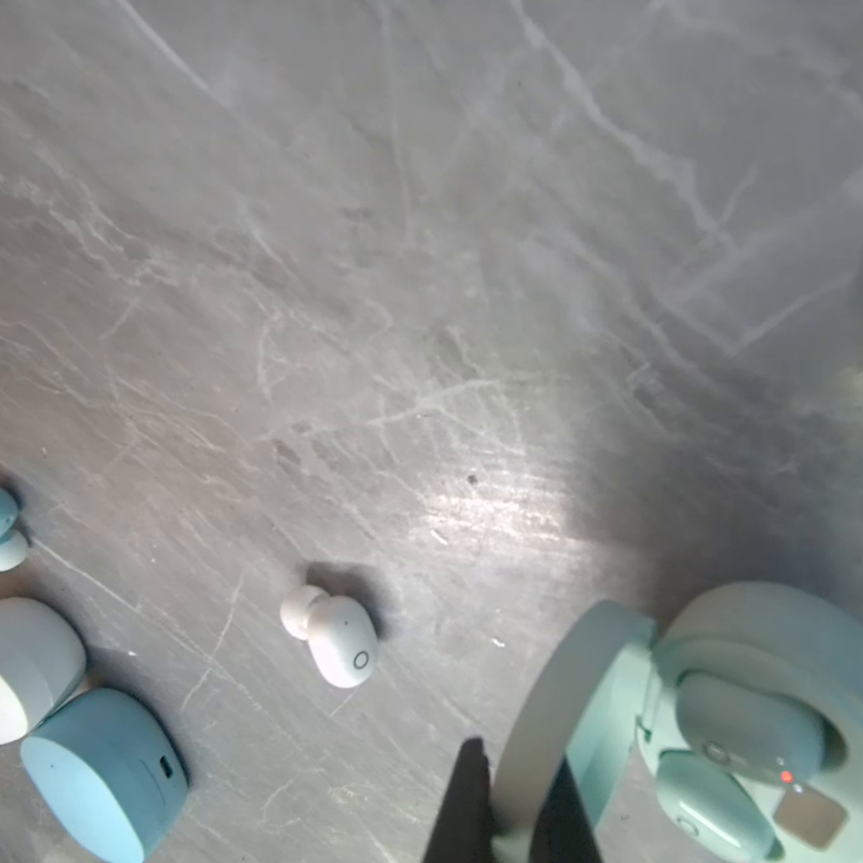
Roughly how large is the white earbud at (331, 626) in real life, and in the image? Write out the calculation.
Physical size ~ 2.7 cm
Endpoints: (300, 586), (368, 675)
Apparent size = sqrt((368 - 300)**2 + (675 - 586)**2) = 112 px
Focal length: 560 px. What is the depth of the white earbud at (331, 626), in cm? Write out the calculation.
Distance = focal length * physical size / apparent size = 560 * 2.7 / 112 = 13.5 cm
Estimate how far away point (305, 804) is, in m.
0.195
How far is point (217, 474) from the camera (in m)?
0.142
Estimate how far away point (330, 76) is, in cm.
9.6
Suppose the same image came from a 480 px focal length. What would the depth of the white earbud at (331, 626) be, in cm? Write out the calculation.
Distance = focal length * physical size / apparent size = 480 * 2.7 / 112 = 11.6 cm
